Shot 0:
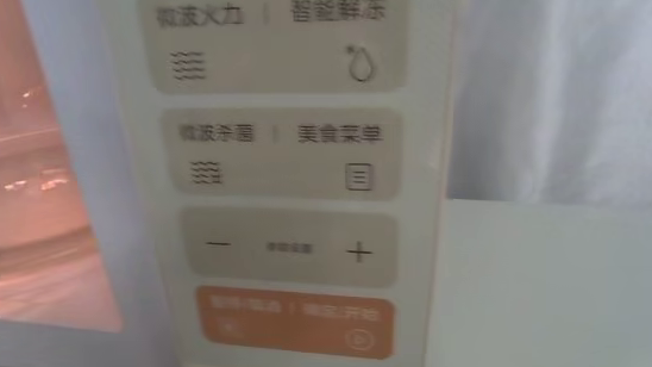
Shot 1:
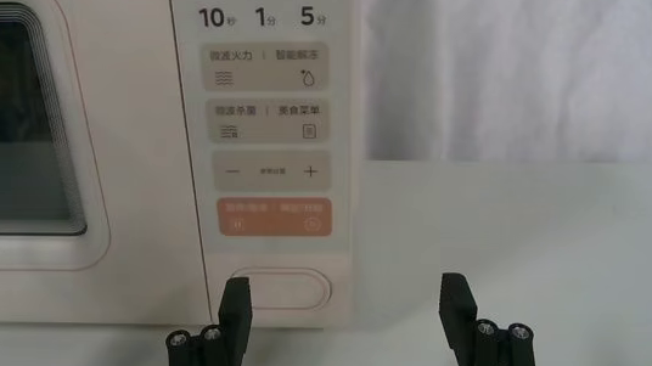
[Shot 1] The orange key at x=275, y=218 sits 24.6 cm from the camera.
